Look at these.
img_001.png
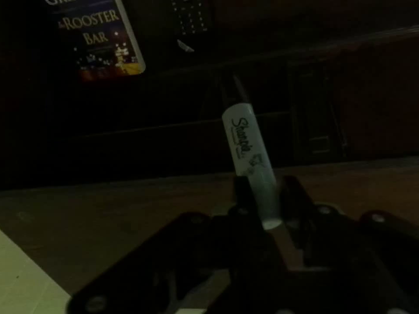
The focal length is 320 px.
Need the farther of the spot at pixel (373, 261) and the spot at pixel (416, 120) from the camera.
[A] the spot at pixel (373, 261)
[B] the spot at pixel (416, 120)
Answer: [B]
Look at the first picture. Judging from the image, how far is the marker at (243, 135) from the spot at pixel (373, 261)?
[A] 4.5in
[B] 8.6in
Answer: [A]
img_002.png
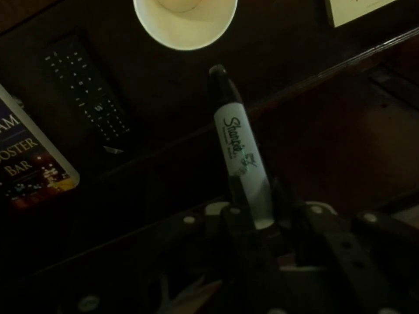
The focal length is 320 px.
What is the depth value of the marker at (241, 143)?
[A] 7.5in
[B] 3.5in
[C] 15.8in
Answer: [A]
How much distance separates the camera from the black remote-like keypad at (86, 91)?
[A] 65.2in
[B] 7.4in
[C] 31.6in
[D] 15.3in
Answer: [D]
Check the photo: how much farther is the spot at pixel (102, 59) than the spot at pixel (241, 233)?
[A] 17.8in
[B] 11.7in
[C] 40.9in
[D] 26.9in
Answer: [B]
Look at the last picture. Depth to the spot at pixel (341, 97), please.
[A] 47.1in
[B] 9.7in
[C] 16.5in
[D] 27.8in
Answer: [C]
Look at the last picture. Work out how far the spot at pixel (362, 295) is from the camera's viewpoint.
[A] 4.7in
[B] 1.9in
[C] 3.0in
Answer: [C]
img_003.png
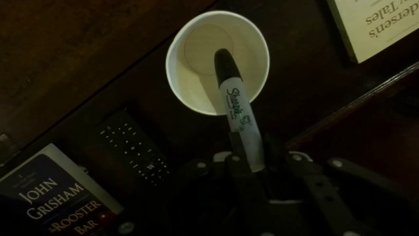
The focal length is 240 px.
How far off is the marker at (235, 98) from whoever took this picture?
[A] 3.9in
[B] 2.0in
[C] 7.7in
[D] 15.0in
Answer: [C]
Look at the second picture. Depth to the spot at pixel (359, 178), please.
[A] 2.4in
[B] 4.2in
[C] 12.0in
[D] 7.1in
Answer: [C]
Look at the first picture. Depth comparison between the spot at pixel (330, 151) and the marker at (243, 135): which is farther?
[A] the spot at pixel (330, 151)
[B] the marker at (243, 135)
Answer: [A]
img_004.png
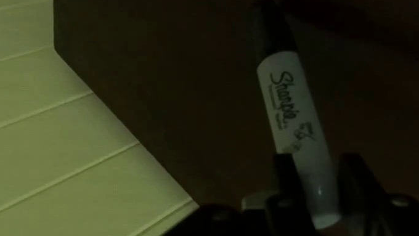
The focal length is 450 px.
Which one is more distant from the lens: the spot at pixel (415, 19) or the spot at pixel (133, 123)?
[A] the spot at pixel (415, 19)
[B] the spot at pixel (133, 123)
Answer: [B]
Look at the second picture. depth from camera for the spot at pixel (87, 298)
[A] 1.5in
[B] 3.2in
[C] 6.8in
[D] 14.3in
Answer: [B]
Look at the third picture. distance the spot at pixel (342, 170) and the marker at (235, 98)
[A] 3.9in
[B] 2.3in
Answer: [A]
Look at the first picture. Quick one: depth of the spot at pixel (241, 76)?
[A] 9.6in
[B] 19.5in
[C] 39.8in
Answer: [B]
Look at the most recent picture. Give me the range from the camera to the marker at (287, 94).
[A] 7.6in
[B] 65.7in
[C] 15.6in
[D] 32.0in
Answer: [A]
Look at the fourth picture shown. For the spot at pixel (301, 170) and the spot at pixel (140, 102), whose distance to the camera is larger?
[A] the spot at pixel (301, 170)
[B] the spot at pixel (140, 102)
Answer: [B]
